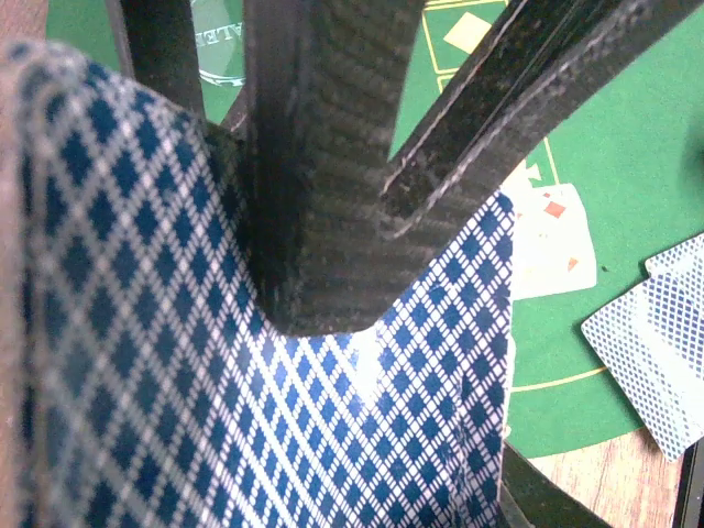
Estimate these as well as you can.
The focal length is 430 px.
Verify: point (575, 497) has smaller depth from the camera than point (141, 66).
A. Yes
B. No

B

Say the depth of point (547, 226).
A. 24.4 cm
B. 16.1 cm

A

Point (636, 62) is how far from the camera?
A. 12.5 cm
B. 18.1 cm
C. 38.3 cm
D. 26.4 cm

D

